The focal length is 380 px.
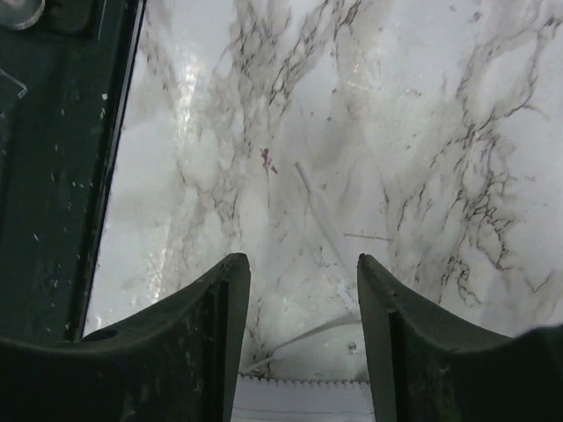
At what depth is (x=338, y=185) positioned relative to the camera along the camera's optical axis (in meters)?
0.208

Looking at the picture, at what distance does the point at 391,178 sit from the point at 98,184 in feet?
0.512

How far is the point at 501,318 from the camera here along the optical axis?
0.220 metres

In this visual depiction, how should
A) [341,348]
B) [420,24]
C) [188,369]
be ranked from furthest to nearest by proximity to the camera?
[341,348] → [420,24] → [188,369]

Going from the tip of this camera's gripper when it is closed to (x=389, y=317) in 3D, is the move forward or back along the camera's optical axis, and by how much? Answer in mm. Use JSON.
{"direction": "back", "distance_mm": 65}

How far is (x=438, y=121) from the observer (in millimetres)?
205

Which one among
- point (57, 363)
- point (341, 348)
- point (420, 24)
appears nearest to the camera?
point (57, 363)

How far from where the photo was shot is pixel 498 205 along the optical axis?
8.32 inches

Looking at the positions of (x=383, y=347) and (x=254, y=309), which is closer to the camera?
(x=383, y=347)

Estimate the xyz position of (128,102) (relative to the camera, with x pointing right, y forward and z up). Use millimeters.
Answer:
(-77, 201, 55)

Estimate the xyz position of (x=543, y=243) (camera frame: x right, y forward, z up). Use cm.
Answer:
(15.7, 21.5, -1.9)

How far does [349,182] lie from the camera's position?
208 millimetres

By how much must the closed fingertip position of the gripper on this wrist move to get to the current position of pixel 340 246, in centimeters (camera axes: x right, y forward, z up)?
(2.5, 6.3, 0.0)

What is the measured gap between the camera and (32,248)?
0.210m

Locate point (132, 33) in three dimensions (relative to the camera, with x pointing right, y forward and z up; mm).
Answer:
(-74, 198, 89)

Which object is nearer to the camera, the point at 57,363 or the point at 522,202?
the point at 57,363

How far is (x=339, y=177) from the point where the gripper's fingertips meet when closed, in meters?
0.074

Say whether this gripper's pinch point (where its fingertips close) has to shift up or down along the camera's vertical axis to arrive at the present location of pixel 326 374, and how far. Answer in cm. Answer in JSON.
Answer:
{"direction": "down", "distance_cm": 7.7}

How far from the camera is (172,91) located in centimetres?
20.1

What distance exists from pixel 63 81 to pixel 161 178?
67 millimetres

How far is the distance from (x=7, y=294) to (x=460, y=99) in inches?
10.46

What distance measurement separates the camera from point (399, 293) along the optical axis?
9.9cm

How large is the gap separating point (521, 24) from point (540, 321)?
0.176 metres

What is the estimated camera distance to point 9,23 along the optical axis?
19.2cm

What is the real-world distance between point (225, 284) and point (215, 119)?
115mm

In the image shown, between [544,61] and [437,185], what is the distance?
0.302 feet
